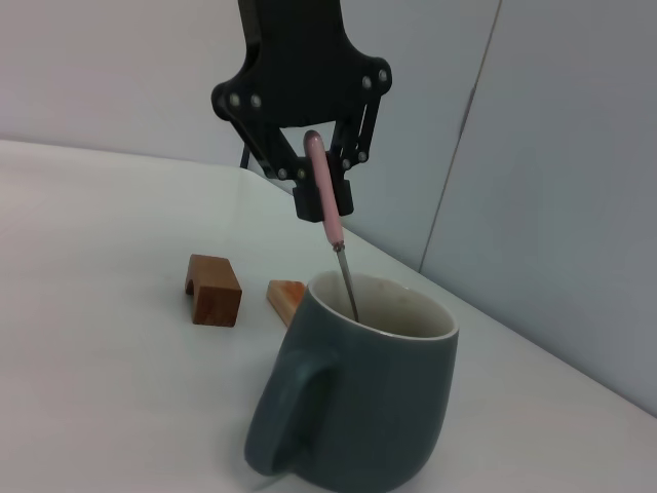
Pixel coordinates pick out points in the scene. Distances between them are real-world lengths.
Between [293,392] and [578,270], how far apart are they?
34.9 centimetres

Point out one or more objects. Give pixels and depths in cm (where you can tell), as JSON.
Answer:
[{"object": "cup", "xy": [360, 410], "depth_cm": 28.0}, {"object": "spoon", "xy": [325, 195]}]

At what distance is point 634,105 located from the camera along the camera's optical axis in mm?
491

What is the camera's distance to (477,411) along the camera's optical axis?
410 mm

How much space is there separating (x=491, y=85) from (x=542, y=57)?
5.8 cm

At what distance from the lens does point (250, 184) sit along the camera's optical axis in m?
0.867

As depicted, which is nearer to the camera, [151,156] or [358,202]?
[358,202]

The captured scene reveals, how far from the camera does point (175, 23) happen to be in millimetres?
820

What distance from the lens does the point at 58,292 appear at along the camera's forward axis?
416 millimetres

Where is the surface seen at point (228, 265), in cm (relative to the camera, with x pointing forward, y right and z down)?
(46.6, -8.0, 1.3)

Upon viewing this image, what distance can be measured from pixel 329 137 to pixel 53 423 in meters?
0.572

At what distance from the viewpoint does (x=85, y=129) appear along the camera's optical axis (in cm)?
81.3

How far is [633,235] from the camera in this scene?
0.492 meters

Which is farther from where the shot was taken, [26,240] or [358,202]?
[358,202]

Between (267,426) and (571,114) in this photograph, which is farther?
(571,114)

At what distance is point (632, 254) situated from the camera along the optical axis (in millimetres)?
492

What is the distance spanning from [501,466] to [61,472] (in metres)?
0.230

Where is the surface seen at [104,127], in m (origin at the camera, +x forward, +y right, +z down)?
(0.824, -0.304, -0.158)
